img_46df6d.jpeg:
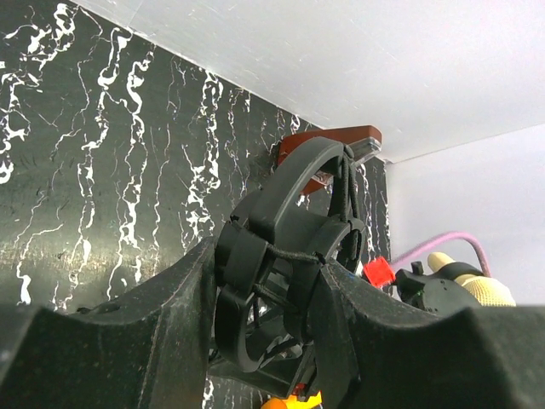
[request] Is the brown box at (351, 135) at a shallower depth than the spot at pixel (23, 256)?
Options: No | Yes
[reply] No
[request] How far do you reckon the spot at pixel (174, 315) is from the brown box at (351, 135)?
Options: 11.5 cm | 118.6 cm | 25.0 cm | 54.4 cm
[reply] 54.4 cm
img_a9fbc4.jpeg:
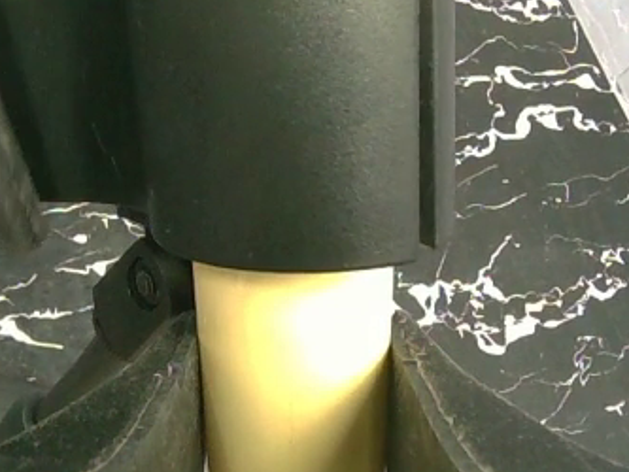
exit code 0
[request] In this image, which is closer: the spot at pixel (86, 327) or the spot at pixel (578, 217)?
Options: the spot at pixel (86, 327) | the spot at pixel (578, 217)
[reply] the spot at pixel (86, 327)
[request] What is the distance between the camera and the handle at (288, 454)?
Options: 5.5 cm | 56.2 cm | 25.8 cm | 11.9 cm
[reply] 11.9 cm
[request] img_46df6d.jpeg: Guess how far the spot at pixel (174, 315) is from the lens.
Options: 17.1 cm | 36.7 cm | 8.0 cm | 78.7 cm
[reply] 8.0 cm
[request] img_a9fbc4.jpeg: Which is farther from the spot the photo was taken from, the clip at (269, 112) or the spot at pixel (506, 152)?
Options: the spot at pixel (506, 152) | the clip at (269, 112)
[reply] the spot at pixel (506, 152)
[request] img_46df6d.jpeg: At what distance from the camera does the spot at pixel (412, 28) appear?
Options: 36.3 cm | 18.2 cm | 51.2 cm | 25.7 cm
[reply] 51.2 cm
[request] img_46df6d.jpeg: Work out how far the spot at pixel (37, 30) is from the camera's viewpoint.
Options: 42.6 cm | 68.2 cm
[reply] 42.6 cm
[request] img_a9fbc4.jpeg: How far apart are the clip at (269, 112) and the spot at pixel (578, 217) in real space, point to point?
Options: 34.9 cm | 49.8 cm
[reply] 49.8 cm
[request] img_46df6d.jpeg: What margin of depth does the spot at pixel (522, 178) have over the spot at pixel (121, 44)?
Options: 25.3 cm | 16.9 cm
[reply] 25.3 cm
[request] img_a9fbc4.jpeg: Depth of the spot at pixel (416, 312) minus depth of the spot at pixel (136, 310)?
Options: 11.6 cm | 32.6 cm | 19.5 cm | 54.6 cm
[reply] 32.6 cm
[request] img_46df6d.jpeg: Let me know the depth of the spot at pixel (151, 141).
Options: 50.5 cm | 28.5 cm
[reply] 50.5 cm
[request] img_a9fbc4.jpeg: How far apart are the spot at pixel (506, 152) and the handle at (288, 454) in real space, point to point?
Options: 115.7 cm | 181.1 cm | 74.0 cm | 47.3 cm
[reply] 47.3 cm
